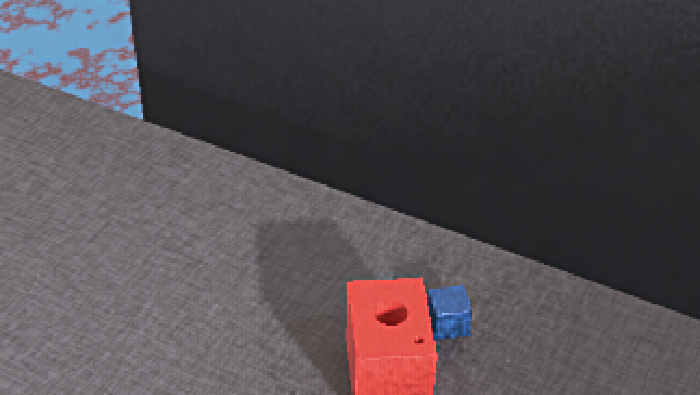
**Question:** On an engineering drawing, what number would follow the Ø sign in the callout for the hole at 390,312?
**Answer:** 1 inch

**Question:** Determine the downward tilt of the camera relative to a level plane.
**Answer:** 41°

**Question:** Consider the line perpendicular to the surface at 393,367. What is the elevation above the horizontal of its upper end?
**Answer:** 2°

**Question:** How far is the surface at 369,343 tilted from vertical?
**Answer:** 90°

